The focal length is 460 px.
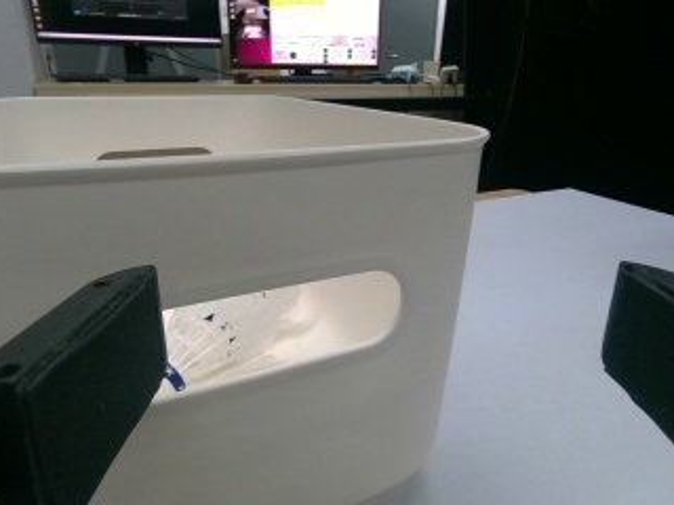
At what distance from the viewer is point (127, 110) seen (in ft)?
1.03

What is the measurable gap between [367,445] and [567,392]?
148 mm

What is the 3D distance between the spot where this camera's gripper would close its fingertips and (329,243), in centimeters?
2.1

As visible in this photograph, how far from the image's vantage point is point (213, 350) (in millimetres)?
278

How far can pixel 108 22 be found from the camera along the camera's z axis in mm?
1466

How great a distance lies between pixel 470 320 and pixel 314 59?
5.556ft

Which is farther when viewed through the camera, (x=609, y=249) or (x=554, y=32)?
(x=554, y=32)

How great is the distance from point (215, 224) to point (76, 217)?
30mm

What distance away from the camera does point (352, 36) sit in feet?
5.95

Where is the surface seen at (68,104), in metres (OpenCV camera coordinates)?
(-0.177, -0.098, 0.298)

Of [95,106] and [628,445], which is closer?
[628,445]

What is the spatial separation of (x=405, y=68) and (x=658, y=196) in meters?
1.21

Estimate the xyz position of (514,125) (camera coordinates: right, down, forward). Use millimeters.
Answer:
(572, -410, 1468)

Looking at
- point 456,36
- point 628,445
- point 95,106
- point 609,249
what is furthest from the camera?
point 456,36

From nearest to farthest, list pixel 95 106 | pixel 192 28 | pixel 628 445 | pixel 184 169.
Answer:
pixel 184 169 < pixel 628 445 < pixel 95 106 < pixel 192 28

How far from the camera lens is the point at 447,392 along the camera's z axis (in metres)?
0.26

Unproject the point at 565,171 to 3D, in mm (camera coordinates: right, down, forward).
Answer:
(720, -256, 1439)

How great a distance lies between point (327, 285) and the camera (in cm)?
30.3

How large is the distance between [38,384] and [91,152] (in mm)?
305

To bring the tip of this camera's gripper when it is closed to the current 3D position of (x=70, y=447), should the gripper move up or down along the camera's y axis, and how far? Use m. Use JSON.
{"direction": "down", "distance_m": 0.017}

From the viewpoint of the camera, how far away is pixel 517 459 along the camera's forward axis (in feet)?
0.69

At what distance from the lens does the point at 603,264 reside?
1.413 ft

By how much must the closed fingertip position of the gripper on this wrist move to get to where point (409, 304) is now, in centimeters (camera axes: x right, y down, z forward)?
(1.5, 1.0, 4.0)

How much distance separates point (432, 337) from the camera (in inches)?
6.57

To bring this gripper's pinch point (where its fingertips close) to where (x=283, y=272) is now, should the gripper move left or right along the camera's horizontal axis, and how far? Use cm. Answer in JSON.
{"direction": "left", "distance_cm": 2.4}

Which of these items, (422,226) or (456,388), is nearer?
(422,226)

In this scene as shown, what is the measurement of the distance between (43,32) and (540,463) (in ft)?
5.74
